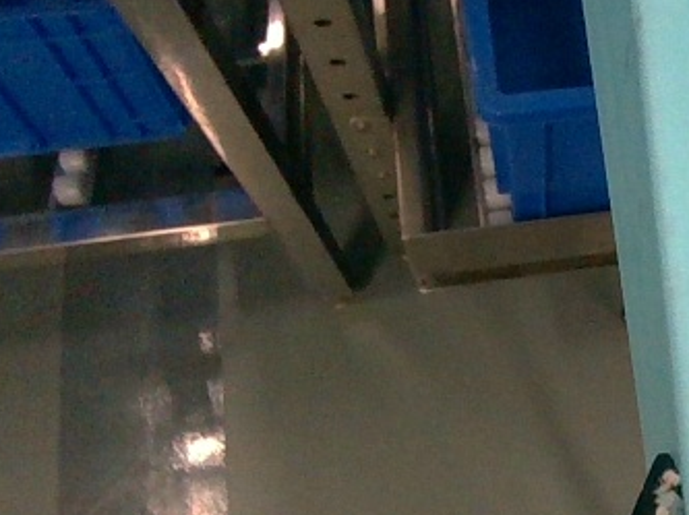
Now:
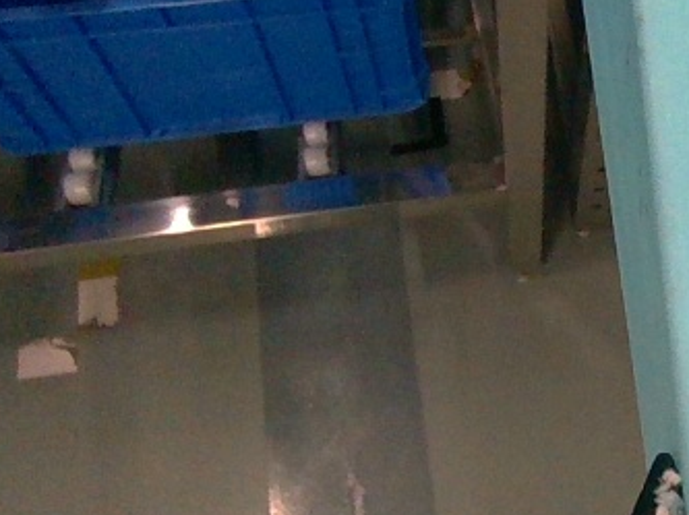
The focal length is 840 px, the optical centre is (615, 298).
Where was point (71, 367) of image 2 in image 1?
out of view
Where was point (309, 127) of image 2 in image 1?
[66, 154]
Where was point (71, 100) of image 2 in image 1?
out of view
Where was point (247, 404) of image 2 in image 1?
[36, 438]
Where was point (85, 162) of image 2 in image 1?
out of view
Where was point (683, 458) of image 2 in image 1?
on the gripper
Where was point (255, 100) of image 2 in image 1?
out of view
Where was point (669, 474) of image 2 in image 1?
on the gripper
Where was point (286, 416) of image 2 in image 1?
[76, 452]
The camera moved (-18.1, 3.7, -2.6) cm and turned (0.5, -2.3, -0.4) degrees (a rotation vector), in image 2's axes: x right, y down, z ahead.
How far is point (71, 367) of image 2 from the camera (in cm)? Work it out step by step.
Match in image 1: out of view, so can't triangulate
Depth by eye ≈ 99.6 cm
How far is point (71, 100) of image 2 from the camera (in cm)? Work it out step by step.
Match in image 1: out of view, so can't triangulate
Depth by eye ≈ 74.8 cm
